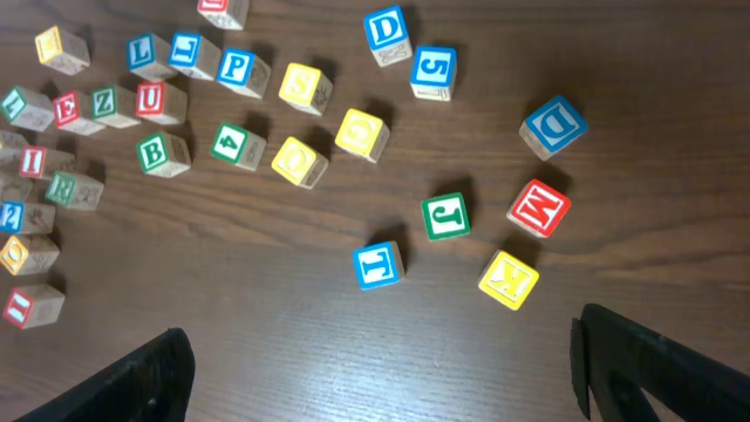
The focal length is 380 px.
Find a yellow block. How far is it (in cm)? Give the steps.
Pixel: (509, 279)
Edge pixels: (487, 267), (529, 293)
Apparent size = √((529 - 487)² + (293 - 267)²) = 49 px
Real size ≈ 3.2 cm
Distance = focal length × real size / apparent size = 380 × 3.2 / 49 = 24.8 cm
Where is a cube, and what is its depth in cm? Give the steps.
Pixel: (434, 70)
Edge pixels: (412, 71), (455, 74)
Apparent size = √((455 - 412)² + (74 - 71)²) = 43 px
Real size ≈ 3.2 cm
Distance = focal length × real size / apparent size = 380 × 3.2 / 43 = 28.3 cm
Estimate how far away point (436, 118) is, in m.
0.31
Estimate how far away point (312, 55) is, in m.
0.34
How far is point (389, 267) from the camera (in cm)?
27.8
